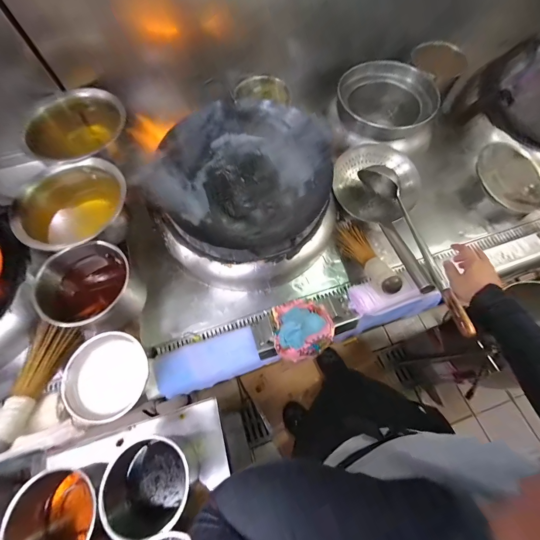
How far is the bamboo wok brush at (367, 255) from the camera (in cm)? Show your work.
Edges: (338, 223), (394, 293)
True size across the line of sight ~ 23.9 cm
Apparent size = sqrt((394 - 338)**2 + (293 - 223)**2) = 90 px
Focal length ~ 270 px
Depth = focal length * true size / apparent size = 270 * 23.9 / 90 = 71.7 cm
